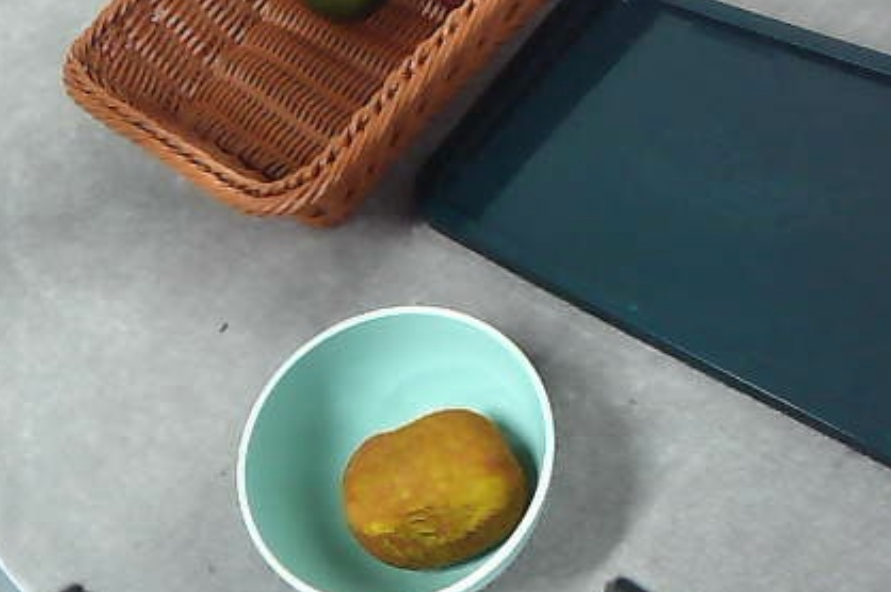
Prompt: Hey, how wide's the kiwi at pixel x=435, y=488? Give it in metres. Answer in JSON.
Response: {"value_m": 0.068}

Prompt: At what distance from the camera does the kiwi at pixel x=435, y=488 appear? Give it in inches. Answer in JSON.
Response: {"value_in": 13.7}

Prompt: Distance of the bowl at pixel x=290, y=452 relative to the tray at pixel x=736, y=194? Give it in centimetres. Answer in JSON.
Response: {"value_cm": 21.7}

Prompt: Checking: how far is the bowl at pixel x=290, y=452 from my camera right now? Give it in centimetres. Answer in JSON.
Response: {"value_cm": 38.9}

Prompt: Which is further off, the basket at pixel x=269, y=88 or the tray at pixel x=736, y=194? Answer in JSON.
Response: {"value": "basket"}

